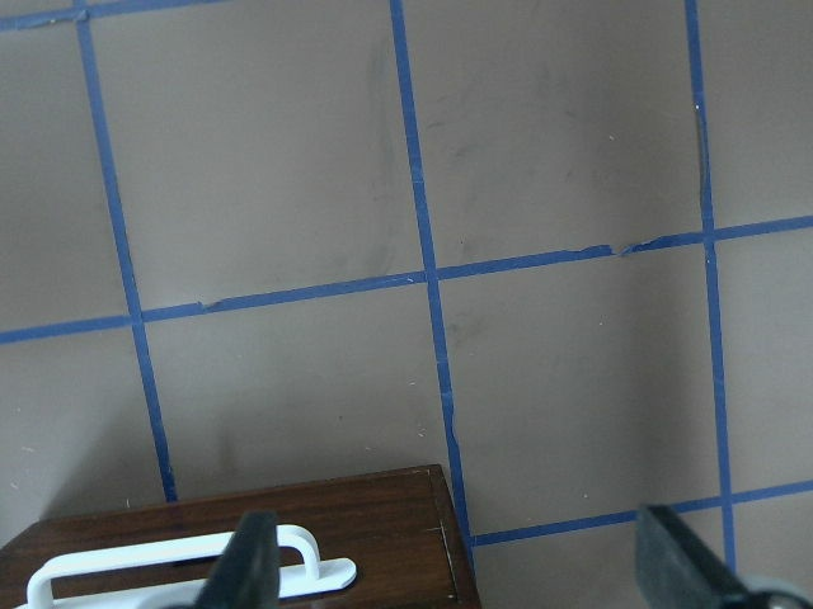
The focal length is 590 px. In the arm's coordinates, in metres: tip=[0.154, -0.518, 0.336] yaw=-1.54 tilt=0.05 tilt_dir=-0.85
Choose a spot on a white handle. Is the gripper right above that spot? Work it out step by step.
White handle: pixel (302, 580)
Spot straight below the gripper: (410, 349)
Offset right in the image: about -0.069 m
Offset up in the image: about -0.110 m
Image right, in the arm's axes = (cos(yaw), sin(yaw)) = (cos(-1.54), sin(-1.54)) = (0.031, -1.000)
Image up, in the arm's axes = (-sin(yaw), cos(yaw)) = (1.000, 0.031)
Move = offset right * image right + offset up * image up = -0.069 * (0.031, -1.000) + (-0.110) * (1.000, 0.031) = (-0.112, 0.066) m
New position = tip + move = (0.154, -0.518) + (-0.112, 0.066) = (0.042, -0.452) m
Distance to move = sqrt((-0.112)^2 + 0.066^2) = 0.130 m
Lined up (within 0.02 m)? 0.130 >= 0.02, so no
